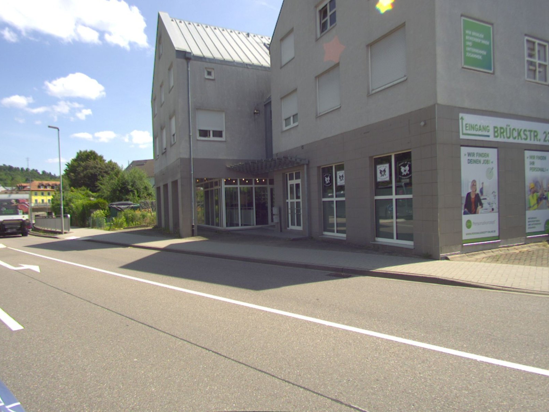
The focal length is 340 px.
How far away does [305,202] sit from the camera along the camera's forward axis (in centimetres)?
1341

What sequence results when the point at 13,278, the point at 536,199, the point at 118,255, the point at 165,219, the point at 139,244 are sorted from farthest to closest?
the point at 165,219, the point at 139,244, the point at 118,255, the point at 536,199, the point at 13,278

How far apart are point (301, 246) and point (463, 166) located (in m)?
5.31

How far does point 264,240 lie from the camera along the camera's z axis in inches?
555

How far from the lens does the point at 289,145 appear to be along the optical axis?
1462 cm

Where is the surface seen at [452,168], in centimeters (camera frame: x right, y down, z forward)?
(435, -90, 863)

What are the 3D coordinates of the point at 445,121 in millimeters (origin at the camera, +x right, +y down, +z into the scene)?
(4097, -1994, 8477)

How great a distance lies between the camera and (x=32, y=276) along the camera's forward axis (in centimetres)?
815

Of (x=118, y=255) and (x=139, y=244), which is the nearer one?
(x=118, y=255)

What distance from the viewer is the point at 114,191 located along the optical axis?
130ft

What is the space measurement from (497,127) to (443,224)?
3.25 meters

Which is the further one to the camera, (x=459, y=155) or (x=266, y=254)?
(x=266, y=254)

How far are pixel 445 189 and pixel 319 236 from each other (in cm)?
533

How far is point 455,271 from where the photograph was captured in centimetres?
714

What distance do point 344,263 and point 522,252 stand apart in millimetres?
4862

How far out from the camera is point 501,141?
9.53 metres

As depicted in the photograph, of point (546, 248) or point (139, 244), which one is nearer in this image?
point (546, 248)

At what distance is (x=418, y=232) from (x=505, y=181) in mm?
2937

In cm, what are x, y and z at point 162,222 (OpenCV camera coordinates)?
(-771, 109, 2315)

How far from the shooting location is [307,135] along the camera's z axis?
527 inches

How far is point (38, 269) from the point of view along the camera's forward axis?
945 cm

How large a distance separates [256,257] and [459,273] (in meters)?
5.15

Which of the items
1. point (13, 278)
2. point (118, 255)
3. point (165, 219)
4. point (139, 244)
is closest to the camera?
point (13, 278)
